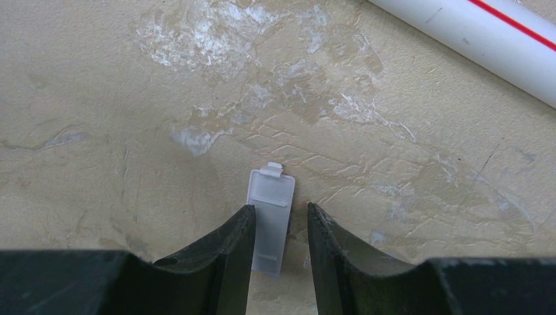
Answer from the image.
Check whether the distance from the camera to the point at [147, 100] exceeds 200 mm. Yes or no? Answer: no
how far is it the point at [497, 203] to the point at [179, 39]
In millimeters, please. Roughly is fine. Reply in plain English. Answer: The distance is about 183 mm.
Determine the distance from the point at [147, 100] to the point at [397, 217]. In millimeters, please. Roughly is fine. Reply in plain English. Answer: Around 144 mm, point to point.
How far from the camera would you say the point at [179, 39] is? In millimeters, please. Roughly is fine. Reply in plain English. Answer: I'd estimate 139 mm.
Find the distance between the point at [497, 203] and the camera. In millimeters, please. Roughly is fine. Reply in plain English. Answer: The point at [497, 203] sits about 148 mm away.
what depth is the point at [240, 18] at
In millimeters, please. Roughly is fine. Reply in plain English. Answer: 137 mm or so.
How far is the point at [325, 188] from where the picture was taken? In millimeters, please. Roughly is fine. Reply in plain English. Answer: The depth is 150 mm.
